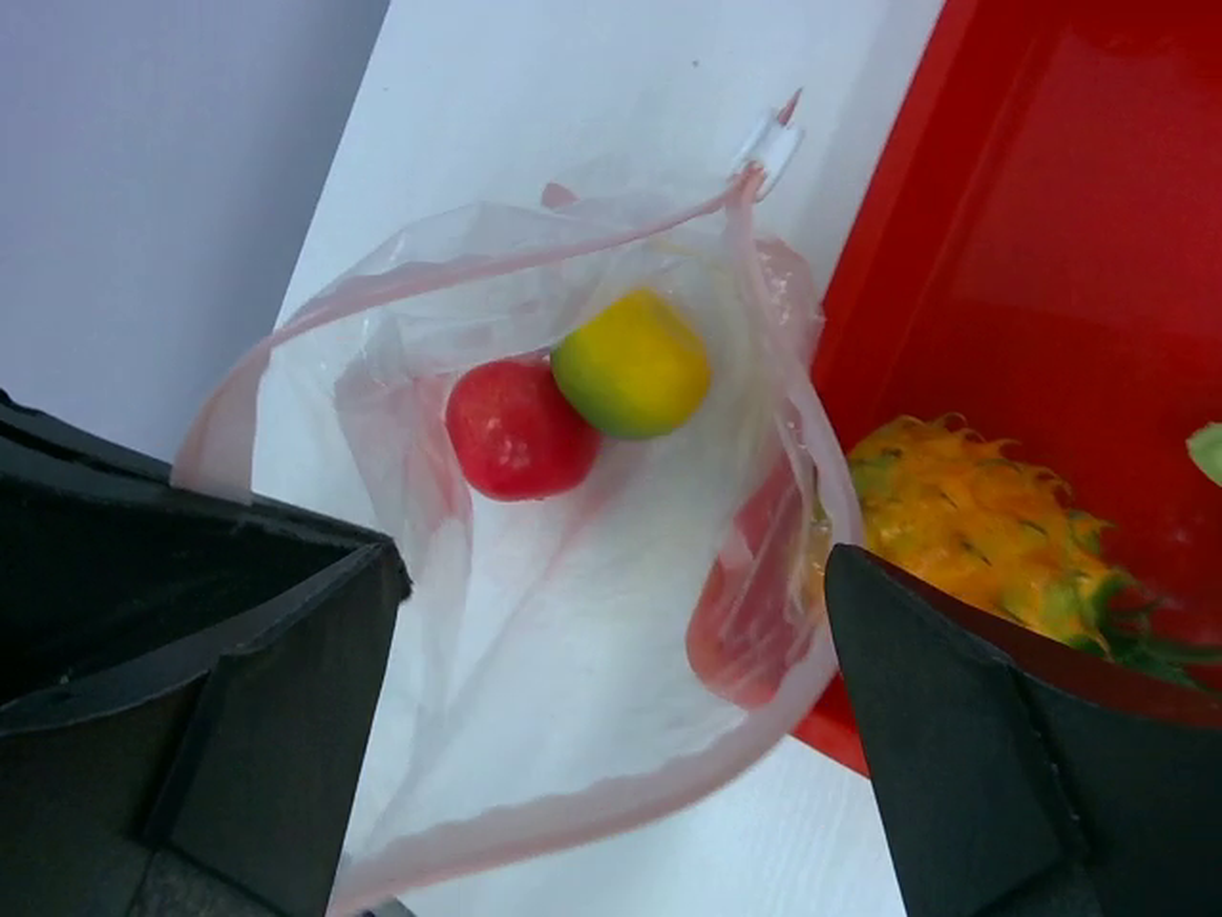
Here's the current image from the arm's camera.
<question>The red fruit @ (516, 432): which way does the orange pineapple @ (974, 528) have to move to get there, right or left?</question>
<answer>Left.</answer>
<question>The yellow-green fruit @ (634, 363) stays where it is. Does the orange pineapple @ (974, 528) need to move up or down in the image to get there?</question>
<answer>Up.</answer>
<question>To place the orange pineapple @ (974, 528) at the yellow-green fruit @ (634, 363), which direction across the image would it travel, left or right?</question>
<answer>Left.</answer>
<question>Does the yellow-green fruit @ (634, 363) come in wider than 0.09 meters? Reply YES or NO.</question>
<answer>NO.</answer>
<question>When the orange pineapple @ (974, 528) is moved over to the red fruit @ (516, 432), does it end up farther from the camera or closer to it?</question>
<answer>Farther.</answer>
